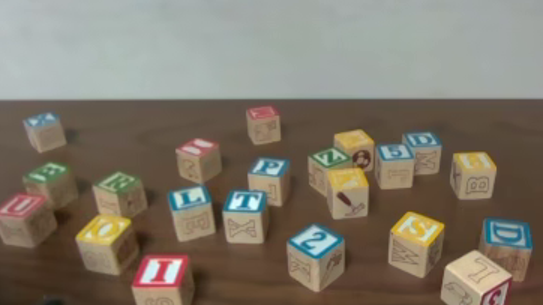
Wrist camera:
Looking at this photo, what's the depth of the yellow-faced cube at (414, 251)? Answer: 34.0 centimeters
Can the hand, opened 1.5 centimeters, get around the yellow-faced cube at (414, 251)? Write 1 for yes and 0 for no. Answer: 0
